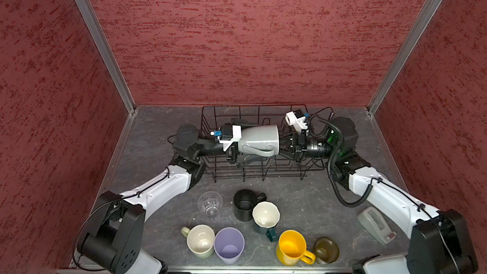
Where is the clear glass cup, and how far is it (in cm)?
(210, 204), 91.5 cm
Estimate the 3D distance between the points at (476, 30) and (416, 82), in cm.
26.8
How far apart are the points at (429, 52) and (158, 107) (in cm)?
114.6
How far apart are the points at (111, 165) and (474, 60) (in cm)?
133.4
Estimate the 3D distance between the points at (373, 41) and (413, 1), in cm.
17.4
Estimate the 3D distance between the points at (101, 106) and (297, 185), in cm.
84.3
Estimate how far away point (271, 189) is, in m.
0.963
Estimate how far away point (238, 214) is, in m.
0.869
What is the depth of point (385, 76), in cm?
112.2
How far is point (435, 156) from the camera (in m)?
0.874
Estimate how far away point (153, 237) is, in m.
0.845
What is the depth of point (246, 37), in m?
0.981
